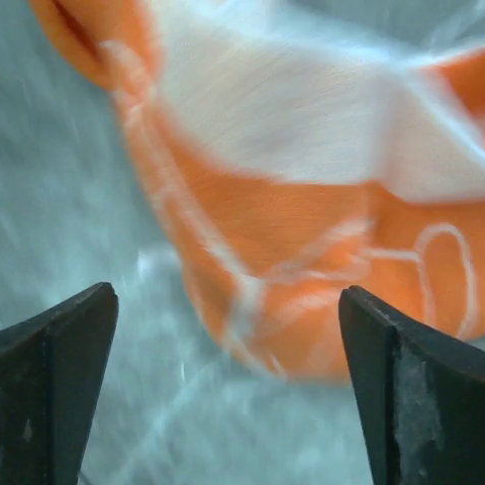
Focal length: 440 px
Under 40 centimetres from my fingertips to the orange towel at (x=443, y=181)? (yes/no) yes
